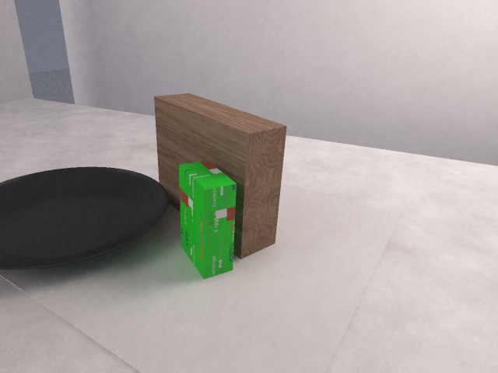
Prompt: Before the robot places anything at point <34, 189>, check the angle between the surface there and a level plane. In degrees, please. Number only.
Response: 24

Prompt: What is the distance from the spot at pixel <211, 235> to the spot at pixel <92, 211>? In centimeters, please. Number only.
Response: 17

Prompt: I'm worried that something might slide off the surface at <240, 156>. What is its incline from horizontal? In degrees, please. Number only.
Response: 90

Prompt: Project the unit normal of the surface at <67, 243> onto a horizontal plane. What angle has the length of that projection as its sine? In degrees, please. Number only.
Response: 0

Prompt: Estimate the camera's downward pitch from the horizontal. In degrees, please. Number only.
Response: 25

